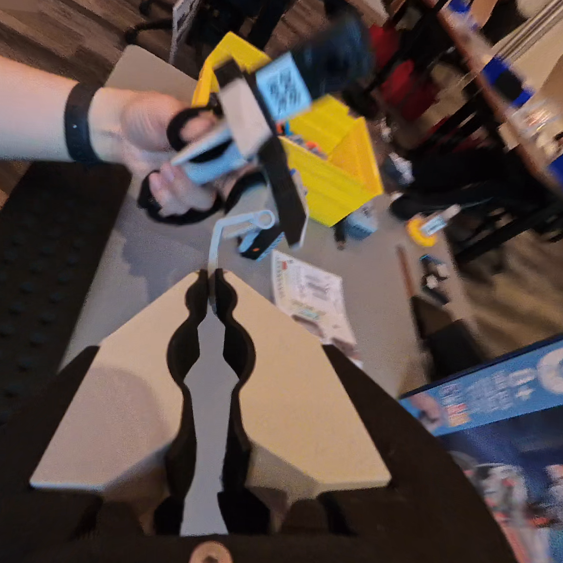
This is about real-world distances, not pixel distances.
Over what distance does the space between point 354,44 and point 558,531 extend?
0.412 m

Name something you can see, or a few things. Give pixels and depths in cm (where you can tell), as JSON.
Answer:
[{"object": "blue box", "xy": [541, 487], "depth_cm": 36.1}, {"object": "black wristband", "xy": [81, 123], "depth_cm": 30.1}, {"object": "thin light-grey bent beam", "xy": [214, 245], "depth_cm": 17.8}, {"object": "yellow bin", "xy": [340, 160]}, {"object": "booklet", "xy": [311, 290], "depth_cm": 54.6}]

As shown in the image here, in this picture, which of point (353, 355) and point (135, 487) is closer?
point (135, 487)

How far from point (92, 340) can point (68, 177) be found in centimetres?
18.3

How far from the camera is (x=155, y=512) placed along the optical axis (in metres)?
0.271

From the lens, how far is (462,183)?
288.0cm

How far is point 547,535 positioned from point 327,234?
45.2 cm

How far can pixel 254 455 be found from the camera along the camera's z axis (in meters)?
0.067

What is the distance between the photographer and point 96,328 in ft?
1.071

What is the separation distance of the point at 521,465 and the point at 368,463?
397mm

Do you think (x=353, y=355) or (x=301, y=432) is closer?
(x=301, y=432)

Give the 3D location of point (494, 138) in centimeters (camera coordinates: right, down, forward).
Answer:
(120.1, -81.3, 251.6)

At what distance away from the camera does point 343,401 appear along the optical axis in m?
0.082

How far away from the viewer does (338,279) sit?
60.2 centimetres

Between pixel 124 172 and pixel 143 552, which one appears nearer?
pixel 143 552

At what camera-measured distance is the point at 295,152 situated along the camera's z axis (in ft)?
1.764

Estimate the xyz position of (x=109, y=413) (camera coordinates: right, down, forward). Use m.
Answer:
(-0.036, 0.028, 0.070)

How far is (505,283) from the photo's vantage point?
124.11 inches
